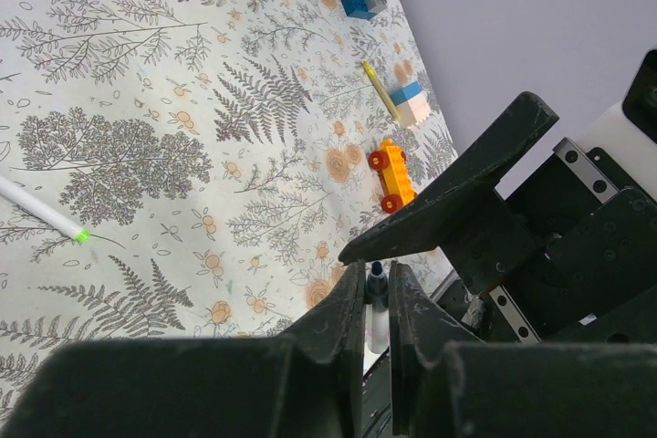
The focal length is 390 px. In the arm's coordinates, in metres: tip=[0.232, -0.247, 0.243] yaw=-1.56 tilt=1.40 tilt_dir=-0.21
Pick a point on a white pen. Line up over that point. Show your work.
White pen: pixel (19, 196)
Going straight down, the gripper lands at: (133, 330)
Error right in the picture ≈ -0.086 m
Error up in the picture ≈ 0.070 m
Picture right, in the arm's axes = (cos(yaw), sin(yaw)) = (cos(-1.56), sin(-1.56)) = (0.011, -1.000)
Picture up, in the arm's axes = (-sin(yaw), cos(yaw)) = (1.000, 0.011)
Move = error right · picture right + error up · picture up = -0.086 · (0.011, -1.000) + 0.070 · (1.000, 0.011) = (0.069, 0.087) m
New position = tip + move = (0.232, -0.247) + (0.069, 0.087) = (0.301, -0.160) m
Length of the move = √(0.069² + 0.087²) = 0.111 m
Lined up to begin with (within 0.02 m)? 0.111 ≥ 0.02, so no
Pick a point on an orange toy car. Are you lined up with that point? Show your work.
Orange toy car: pixel (387, 160)
Going straight down, the gripper lands at: (133, 330)
Error right in the picture ≈ 0.255 m
Error up in the picture ≈ 0.263 m
Picture right, in the arm's axes = (cos(yaw), sin(yaw)) = (cos(-1.56), sin(-1.56)) = (0.011, -1.000)
Picture up, in the arm's axes = (-sin(yaw), cos(yaw)) = (1.000, 0.011)
Move = error right · picture right + error up · picture up = 0.255 · (0.011, -1.000) + 0.263 · (1.000, 0.011) = (0.266, -0.252) m
New position = tip + move = (0.232, -0.247) + (0.266, -0.252) = (0.498, -0.499) m
Length of the move = √(0.266² + (-0.252)²) = 0.366 m
Lined up (within 0.02 m)? 0.366 ≥ 0.02, so no
